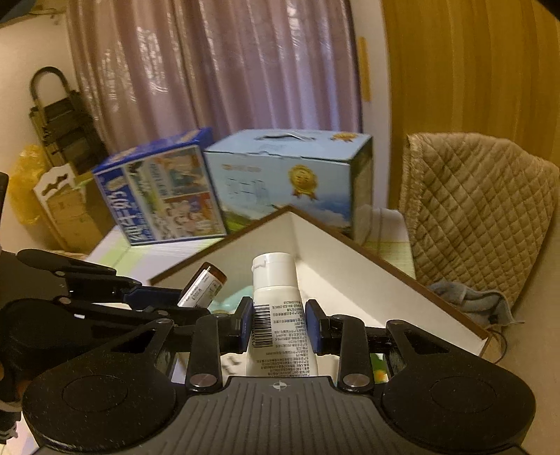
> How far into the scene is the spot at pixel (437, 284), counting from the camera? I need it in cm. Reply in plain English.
Looks like 53.0 cm.
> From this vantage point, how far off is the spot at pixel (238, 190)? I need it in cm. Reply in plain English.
Somewhere near 45.6 cm.
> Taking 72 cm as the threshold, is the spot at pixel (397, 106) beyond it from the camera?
No.
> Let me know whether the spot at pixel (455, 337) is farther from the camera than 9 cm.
Yes.
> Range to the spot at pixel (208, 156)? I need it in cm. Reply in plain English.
It's 44.3 cm away.
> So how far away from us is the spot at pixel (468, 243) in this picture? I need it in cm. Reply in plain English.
Approximately 46.8 cm.
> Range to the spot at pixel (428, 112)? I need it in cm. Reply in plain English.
Its depth is about 39.3 cm.
